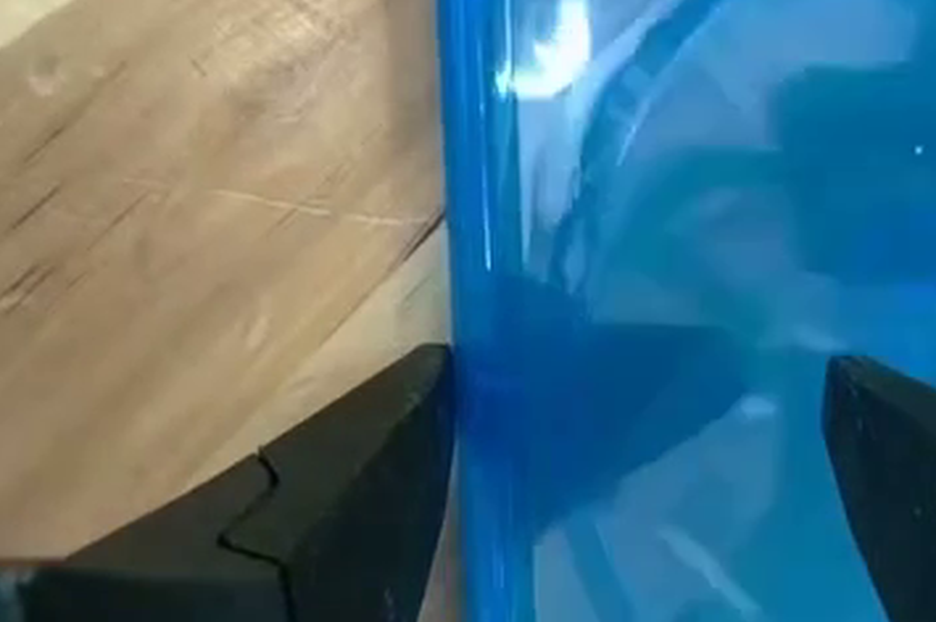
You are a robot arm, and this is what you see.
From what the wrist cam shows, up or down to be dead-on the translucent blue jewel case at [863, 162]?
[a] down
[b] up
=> [b]
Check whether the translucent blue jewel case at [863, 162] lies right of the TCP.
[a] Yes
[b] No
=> [a]
